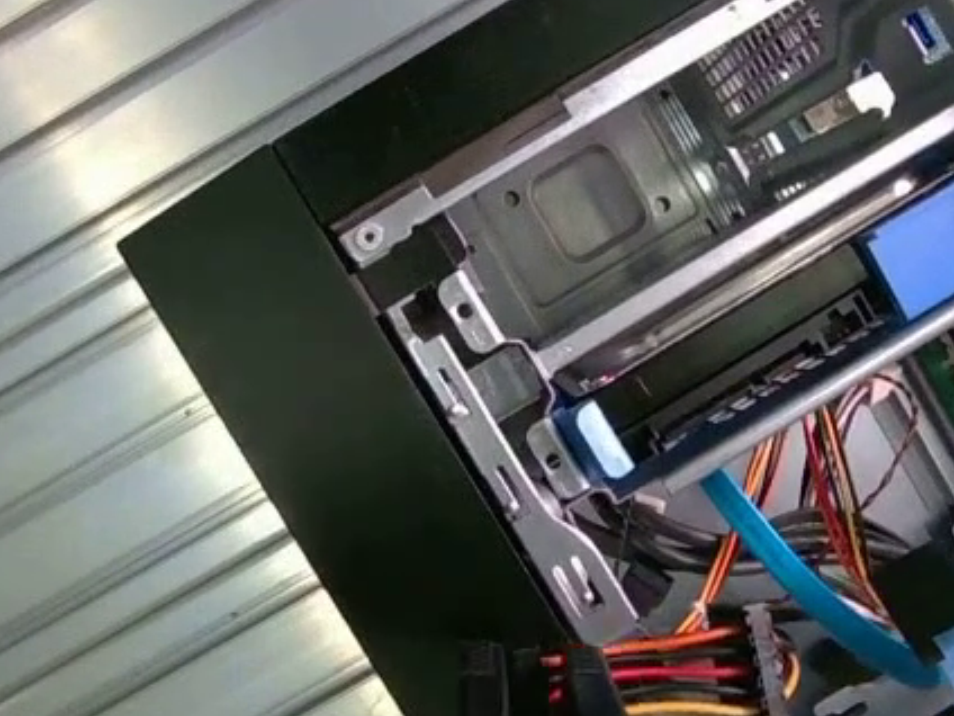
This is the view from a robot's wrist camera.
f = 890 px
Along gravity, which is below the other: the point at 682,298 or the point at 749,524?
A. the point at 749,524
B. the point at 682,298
A
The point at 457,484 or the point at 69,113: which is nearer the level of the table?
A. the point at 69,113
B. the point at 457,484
A
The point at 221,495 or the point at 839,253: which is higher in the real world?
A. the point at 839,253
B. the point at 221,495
A
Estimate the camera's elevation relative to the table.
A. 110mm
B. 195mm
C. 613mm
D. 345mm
D
